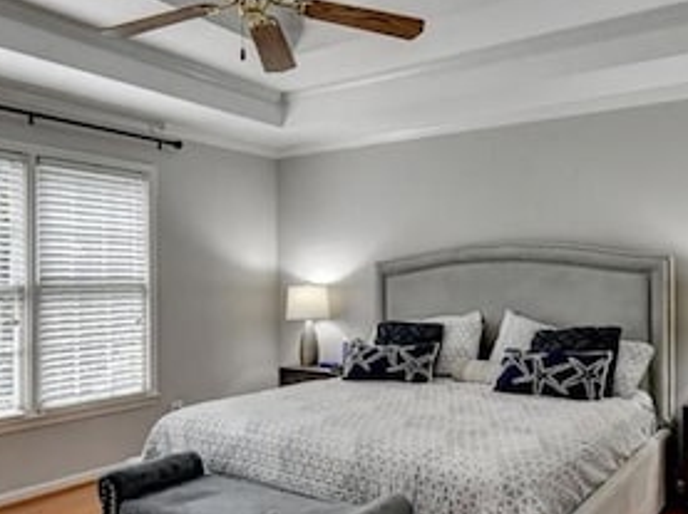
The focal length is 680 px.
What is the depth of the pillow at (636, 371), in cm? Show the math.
Endpoints: (639, 340), (627, 398)
Physical size ≈ 33.8 cm
Apparent size = √((639 - 627)² + (398 - 340)²) = 59 px
Depth = focal length · physical size / apparent size = 680 · 33.8 / 59 = 389.6 cm
